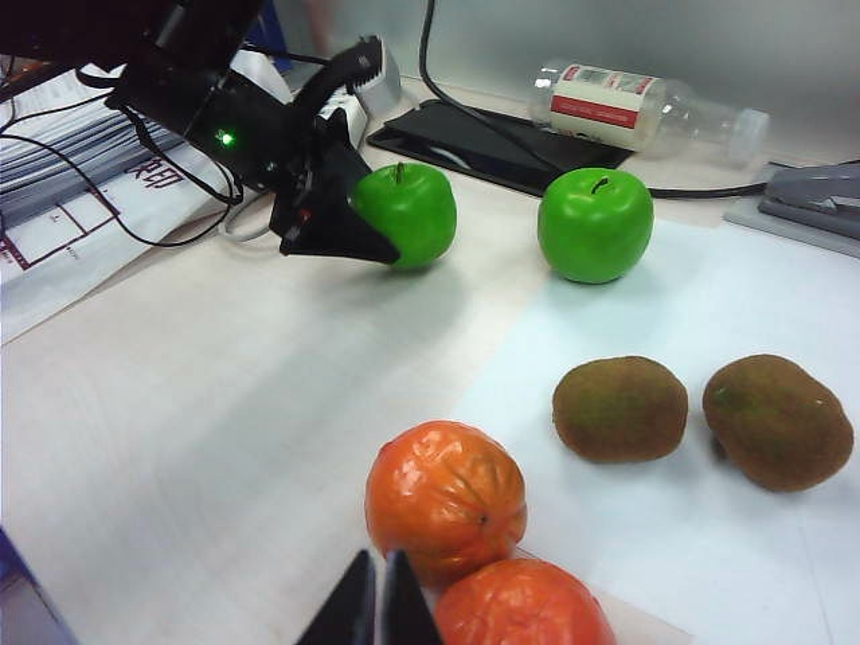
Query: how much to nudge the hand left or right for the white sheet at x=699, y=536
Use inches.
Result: right 5.4 in
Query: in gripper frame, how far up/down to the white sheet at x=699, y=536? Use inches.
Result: down 6.7 in
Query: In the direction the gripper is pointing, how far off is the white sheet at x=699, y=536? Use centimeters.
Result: 14.5 cm
